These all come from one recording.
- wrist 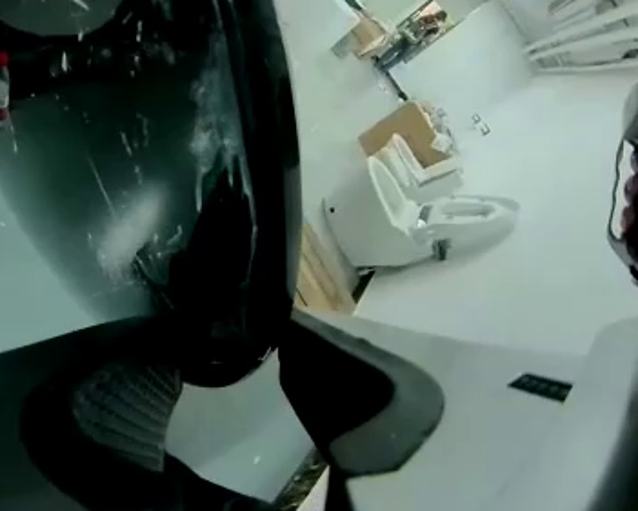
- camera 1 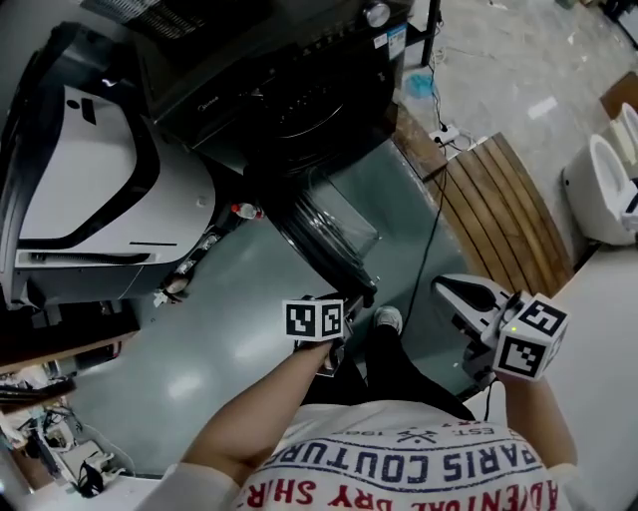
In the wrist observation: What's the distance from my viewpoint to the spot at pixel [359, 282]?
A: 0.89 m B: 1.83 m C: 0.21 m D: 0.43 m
B: 1.83 m
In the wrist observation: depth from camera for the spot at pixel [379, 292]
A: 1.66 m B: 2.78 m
A: 1.66 m
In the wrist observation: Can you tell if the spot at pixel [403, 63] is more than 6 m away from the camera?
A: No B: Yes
A: No
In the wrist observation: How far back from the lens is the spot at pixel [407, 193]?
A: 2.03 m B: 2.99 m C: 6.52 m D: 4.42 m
A: 2.03 m
